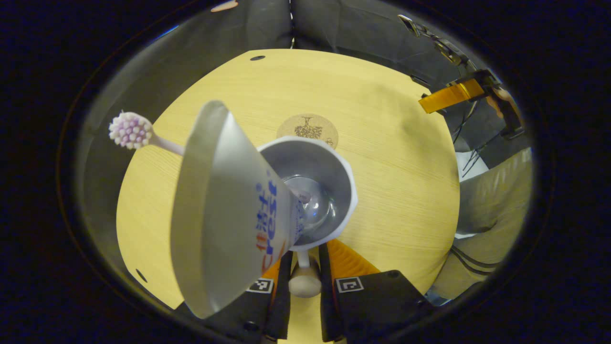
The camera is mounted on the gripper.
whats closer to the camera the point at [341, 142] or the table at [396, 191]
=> the table at [396, 191]
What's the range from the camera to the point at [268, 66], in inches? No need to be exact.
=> 12 in
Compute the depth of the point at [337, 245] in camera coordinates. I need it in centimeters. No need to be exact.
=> 11 cm
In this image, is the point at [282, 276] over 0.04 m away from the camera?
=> yes
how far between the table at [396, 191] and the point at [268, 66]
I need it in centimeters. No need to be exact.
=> 44 cm
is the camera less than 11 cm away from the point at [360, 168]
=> no
